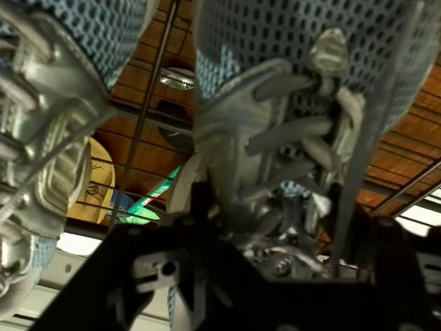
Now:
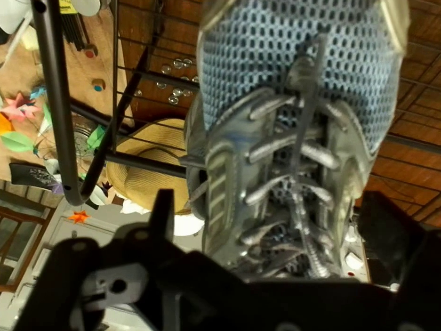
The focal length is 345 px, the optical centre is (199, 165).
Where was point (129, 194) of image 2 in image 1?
hidden
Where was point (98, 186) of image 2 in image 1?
out of view
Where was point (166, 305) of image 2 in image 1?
on the gripper
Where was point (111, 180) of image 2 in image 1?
out of view
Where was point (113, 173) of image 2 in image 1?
out of view
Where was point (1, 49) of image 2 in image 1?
out of view
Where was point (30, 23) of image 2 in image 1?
out of view
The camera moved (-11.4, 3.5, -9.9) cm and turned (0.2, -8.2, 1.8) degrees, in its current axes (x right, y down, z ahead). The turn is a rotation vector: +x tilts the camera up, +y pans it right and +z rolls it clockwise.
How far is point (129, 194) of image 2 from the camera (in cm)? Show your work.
Same point in image 1: hidden, so can't triangulate
Estimated depth ~ 84.4 cm
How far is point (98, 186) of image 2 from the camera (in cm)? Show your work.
Same point in image 1: out of view, so can't triangulate
Estimated depth ~ 88.0 cm
